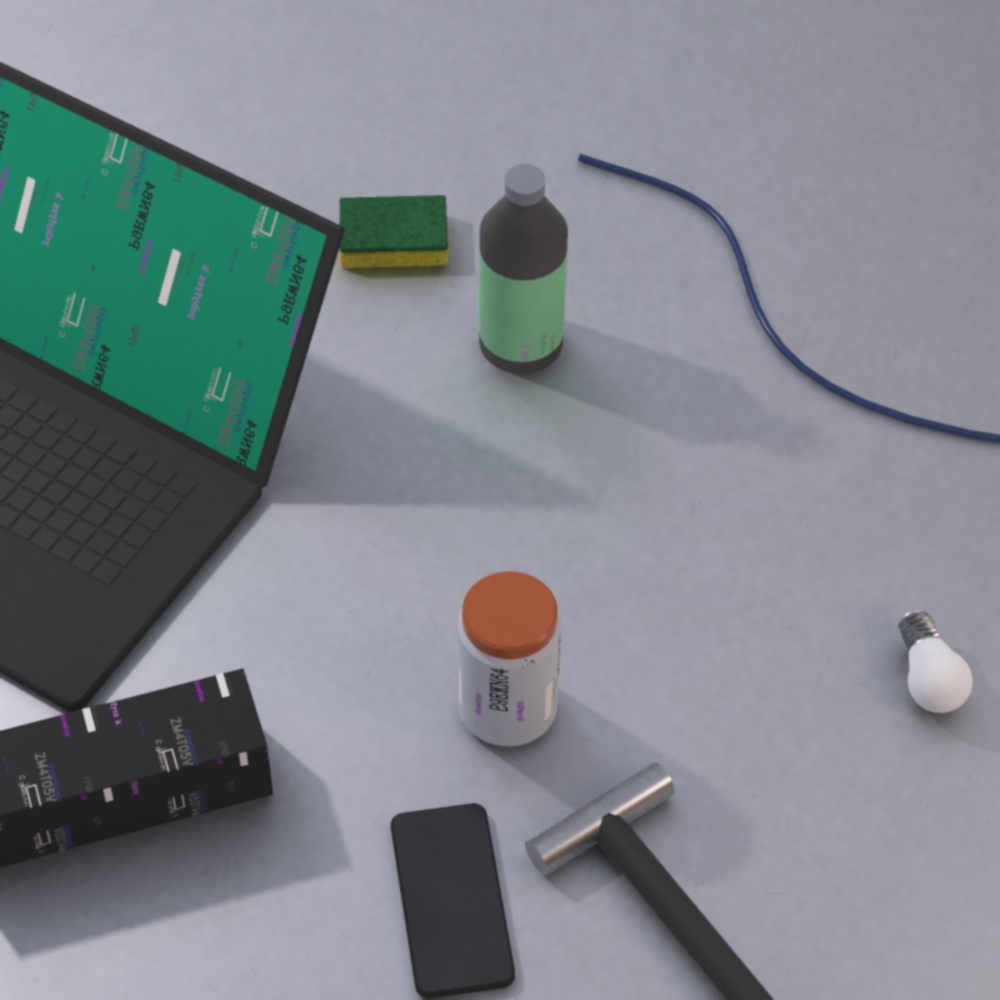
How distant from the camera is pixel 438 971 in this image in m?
1.79

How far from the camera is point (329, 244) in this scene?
6.363 feet

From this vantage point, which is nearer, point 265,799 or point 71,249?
point 265,799

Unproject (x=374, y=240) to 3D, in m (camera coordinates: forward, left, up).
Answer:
(2.147, 0.101, 0.210)

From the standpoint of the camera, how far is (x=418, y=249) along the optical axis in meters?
2.15

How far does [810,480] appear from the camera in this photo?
2.04 m

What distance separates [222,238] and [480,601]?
0.36m

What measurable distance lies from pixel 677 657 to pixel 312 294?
1.239 feet

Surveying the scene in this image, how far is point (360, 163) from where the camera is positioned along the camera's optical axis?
2.23 meters

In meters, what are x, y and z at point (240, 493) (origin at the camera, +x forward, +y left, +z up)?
(2.013, 0.196, 0.005)

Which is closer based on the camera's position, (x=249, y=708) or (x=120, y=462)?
(x=249, y=708)

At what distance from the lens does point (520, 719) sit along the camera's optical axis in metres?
1.86

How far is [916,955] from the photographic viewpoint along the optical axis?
1.80 meters

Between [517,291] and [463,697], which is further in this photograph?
[517,291]

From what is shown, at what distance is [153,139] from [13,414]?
245 millimetres

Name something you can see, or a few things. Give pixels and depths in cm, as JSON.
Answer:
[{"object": "phone", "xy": [452, 901], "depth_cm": 181.7}, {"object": "sponge", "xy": [393, 231], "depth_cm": 215.3}]

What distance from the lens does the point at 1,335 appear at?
208.9 cm

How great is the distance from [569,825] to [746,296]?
1.719 ft
